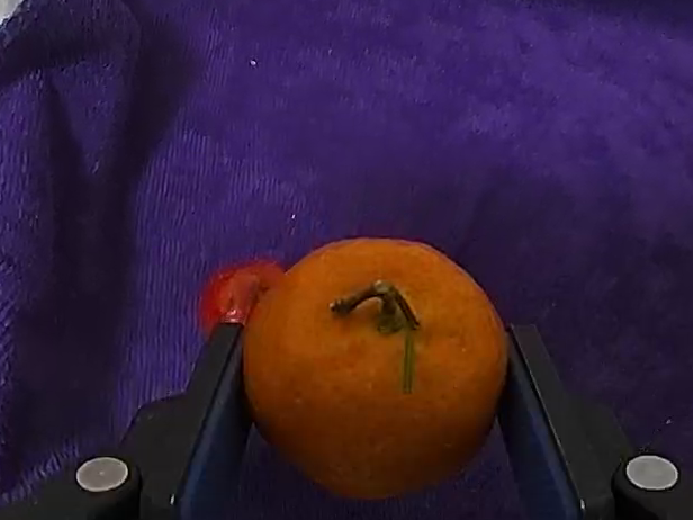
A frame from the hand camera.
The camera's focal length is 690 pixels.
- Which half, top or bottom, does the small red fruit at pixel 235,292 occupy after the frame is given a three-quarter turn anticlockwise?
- Top
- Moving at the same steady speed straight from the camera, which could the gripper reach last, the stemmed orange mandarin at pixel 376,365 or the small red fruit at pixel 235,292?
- The small red fruit
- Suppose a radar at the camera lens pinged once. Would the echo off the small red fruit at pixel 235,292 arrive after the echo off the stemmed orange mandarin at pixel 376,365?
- Yes
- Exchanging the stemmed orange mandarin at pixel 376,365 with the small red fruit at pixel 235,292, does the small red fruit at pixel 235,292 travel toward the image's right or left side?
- Right
